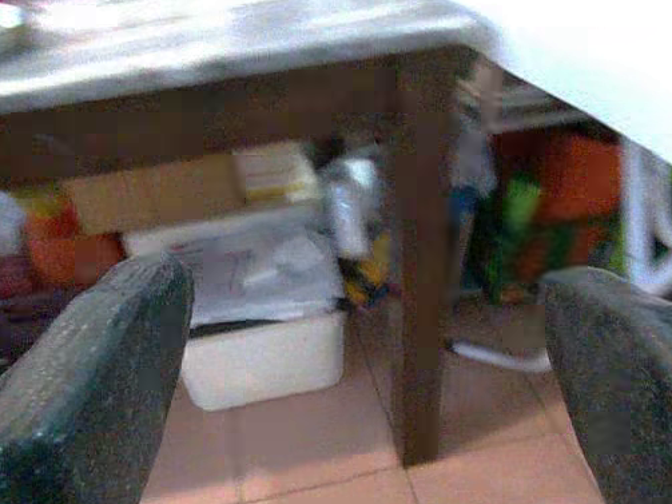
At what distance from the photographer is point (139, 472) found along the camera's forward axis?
7.7cm

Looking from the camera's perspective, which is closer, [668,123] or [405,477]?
[668,123]

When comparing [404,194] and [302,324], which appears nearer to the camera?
[404,194]

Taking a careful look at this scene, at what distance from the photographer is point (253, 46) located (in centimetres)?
46.0

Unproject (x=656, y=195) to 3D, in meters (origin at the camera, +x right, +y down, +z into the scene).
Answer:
(0.395, -0.069, 0.673)

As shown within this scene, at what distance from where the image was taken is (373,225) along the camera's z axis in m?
1.025

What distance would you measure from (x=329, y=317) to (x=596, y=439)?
851 millimetres

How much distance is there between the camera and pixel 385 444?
95.1 cm

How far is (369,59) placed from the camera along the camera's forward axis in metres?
0.495

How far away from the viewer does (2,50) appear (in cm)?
47.8

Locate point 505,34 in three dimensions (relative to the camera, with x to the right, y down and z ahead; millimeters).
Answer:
(152, -196, 489)

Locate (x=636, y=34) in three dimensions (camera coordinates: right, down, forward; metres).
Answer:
(0.225, -0.163, 0.410)

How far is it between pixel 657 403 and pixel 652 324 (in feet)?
0.035

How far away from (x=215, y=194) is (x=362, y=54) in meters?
0.638

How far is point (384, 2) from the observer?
556 mm

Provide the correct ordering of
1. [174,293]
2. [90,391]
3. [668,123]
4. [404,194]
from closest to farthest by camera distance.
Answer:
[90,391] → [174,293] → [668,123] → [404,194]

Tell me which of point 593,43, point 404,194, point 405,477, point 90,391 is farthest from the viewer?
point 405,477

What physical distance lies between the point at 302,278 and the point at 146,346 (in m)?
0.851

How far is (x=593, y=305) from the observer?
0.084 m

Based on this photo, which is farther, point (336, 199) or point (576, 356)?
point (336, 199)

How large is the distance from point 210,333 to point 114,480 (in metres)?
0.852

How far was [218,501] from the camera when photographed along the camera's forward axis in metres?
0.893

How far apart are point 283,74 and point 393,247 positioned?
26.5 cm
